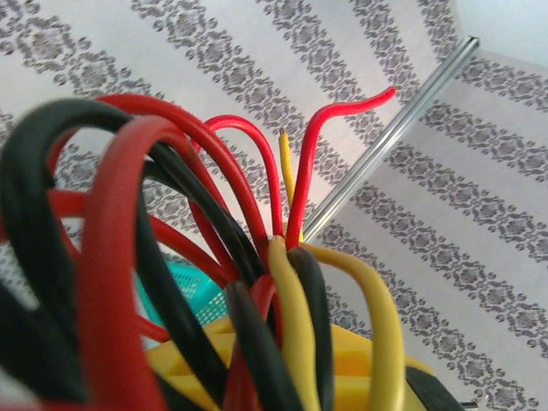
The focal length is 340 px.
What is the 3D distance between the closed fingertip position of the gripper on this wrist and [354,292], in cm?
77.9

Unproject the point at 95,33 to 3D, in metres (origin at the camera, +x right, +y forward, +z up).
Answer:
(-0.219, 0.423, 0.222)

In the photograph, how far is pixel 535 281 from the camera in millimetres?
633

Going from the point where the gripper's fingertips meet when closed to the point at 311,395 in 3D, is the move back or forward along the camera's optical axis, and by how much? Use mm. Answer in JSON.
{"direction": "back", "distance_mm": 36}

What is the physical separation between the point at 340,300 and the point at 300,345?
2.668 feet

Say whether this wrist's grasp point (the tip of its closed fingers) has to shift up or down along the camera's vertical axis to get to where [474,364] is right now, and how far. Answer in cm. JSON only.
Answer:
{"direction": "down", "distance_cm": 26.9}

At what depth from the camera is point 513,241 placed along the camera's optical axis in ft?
2.20

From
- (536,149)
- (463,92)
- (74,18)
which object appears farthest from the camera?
(463,92)

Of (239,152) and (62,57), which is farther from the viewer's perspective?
(239,152)

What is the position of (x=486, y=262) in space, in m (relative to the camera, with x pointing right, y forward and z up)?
(0.450, 0.687, -0.111)

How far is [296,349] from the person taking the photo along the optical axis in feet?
0.22

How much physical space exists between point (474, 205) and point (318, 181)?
354mm

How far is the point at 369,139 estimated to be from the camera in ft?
2.85

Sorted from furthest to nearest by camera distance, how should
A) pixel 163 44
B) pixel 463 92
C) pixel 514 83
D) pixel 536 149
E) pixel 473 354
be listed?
pixel 463 92, pixel 514 83, pixel 536 149, pixel 473 354, pixel 163 44

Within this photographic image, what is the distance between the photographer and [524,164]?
2.299ft

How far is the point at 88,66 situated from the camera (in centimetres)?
43.9

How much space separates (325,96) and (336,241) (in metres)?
0.38

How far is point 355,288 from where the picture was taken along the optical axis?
2.706 feet

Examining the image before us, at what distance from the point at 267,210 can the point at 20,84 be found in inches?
20.73

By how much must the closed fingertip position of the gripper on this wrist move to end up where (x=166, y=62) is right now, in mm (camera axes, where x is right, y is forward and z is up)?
(-150, 399, 248)

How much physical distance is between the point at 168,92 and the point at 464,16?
73.1 cm

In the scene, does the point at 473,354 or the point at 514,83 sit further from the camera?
the point at 514,83

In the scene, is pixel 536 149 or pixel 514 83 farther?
pixel 514 83

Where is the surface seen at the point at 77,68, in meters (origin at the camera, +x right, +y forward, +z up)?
(-0.248, 0.433, 0.182)

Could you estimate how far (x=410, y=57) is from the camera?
78.0 cm

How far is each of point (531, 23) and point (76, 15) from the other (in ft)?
2.75

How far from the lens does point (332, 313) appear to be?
33.07 inches
